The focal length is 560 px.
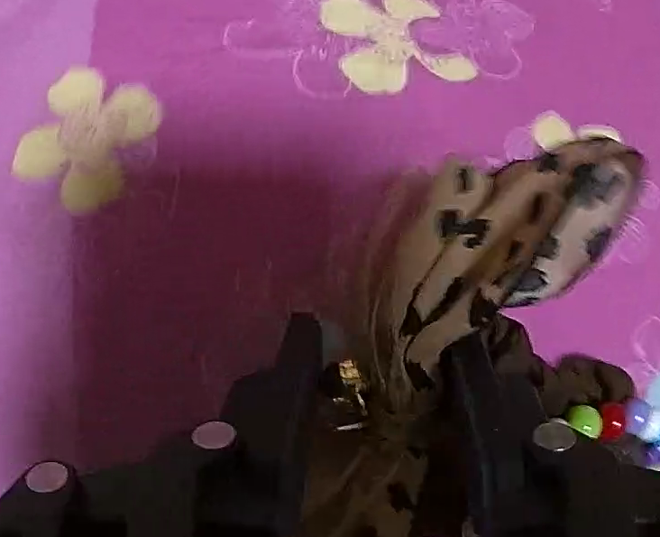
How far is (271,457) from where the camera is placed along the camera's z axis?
77mm

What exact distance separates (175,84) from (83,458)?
101 millimetres

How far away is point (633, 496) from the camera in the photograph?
0.212ft

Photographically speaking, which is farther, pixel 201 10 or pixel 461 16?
pixel 461 16

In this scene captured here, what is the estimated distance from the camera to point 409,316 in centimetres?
10.3

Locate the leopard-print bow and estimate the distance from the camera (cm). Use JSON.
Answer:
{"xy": [478, 244], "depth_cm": 9.7}

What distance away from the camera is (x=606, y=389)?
5.00 inches

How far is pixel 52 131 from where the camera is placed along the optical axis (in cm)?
13.4

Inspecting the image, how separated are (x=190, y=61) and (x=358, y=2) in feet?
0.191

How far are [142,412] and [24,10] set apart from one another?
0.122 meters

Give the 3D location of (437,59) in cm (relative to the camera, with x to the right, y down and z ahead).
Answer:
(3.4, -6.6, 16.5)

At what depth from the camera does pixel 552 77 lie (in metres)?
0.175

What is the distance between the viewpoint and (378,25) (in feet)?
0.535

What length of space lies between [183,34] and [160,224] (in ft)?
0.188

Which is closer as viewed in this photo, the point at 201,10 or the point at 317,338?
the point at 317,338

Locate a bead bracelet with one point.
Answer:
[613,419]

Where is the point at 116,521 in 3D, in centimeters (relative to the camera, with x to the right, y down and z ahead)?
(-3.0, 3.6, 6.9)

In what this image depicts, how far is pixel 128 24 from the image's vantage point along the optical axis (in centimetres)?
14.5

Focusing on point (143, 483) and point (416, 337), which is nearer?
point (143, 483)
